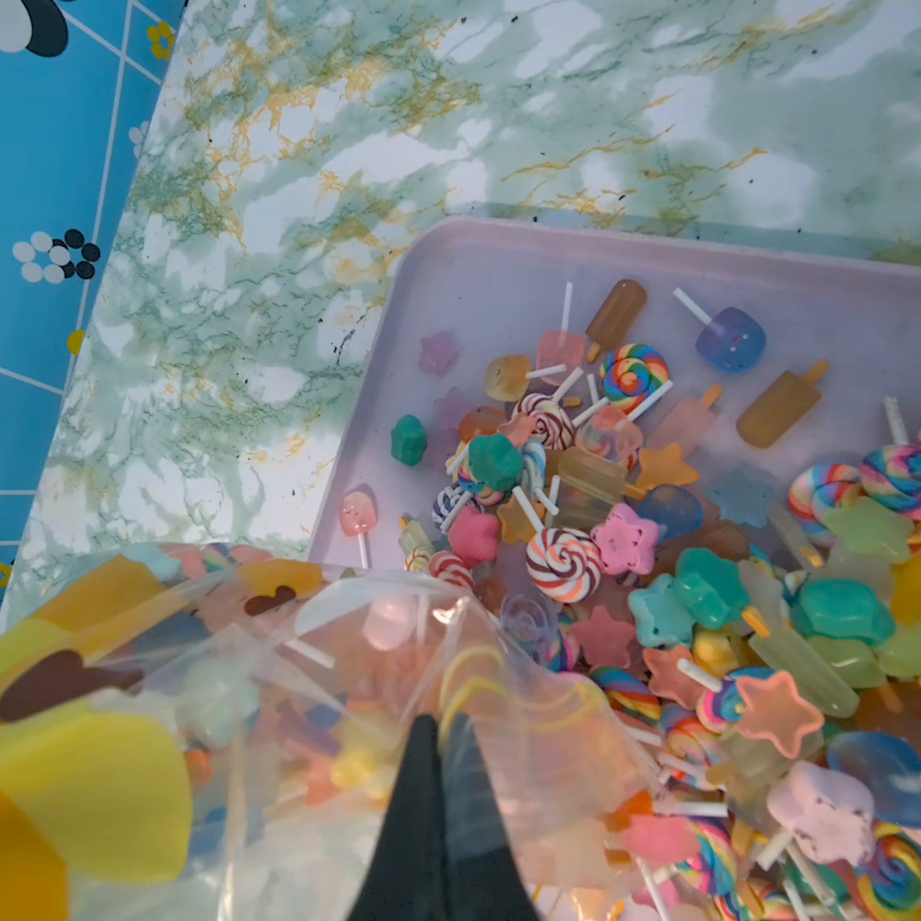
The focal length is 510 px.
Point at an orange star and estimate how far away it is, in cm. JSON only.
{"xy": [781, 717], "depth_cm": 14.3}
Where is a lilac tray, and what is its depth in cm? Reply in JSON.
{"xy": [914, 334], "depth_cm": 17.4}
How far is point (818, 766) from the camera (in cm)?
13.8
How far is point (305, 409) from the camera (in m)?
0.31
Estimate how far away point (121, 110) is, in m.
0.51
